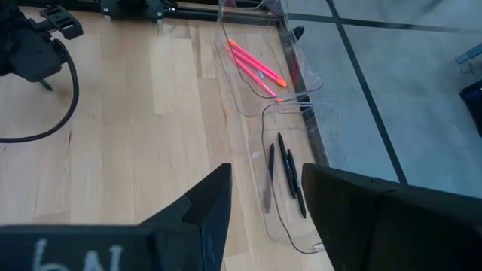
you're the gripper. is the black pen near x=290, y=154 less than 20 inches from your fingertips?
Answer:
yes
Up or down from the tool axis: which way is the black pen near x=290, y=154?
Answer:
down
